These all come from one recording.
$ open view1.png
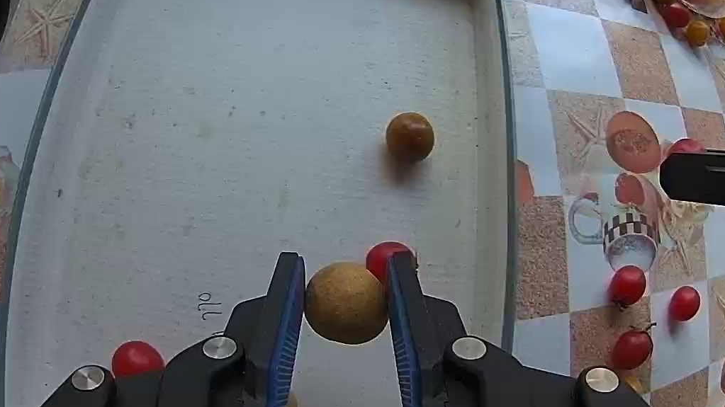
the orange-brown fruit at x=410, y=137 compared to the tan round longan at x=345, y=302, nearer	The tan round longan.
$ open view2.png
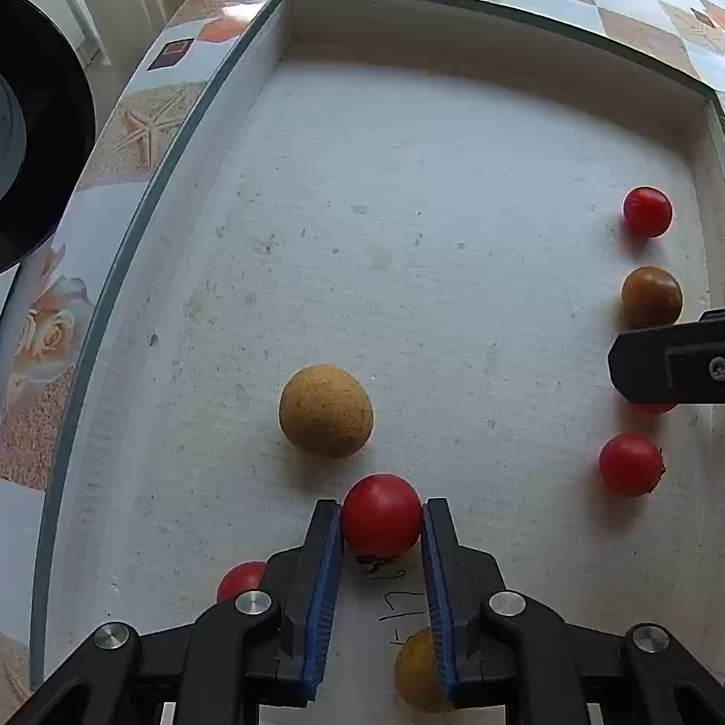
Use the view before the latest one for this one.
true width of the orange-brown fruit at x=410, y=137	23 millimetres.
